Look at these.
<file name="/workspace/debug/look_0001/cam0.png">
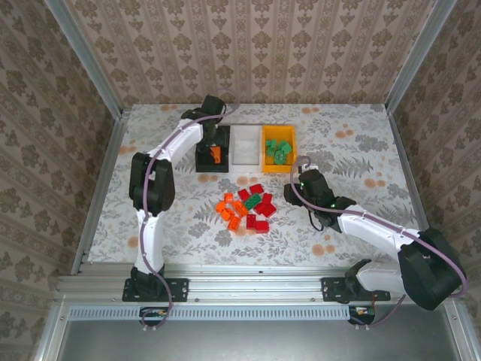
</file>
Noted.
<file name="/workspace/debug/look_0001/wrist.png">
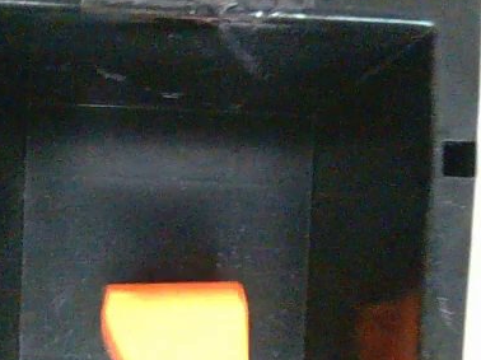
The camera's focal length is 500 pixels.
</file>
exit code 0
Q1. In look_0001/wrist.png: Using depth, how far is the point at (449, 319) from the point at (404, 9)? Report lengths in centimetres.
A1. The distance is about 6.6 centimetres.

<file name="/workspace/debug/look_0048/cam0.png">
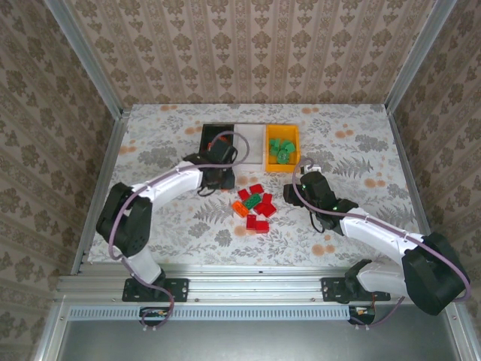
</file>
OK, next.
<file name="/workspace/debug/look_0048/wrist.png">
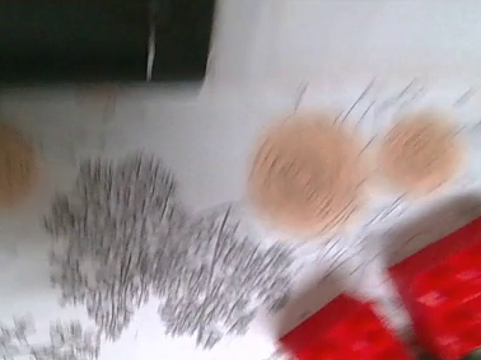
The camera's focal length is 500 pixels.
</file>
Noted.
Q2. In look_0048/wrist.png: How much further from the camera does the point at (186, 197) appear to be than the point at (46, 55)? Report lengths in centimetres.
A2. by 4.2 centimetres

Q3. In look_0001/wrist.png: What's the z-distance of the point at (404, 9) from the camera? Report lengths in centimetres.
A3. Looks like 11.0 centimetres.

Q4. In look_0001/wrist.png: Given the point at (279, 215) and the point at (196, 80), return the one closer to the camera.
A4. Pretty sure it's the point at (196, 80).

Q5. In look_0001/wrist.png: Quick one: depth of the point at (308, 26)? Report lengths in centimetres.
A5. Roughly 10.8 centimetres from the viewpoint.

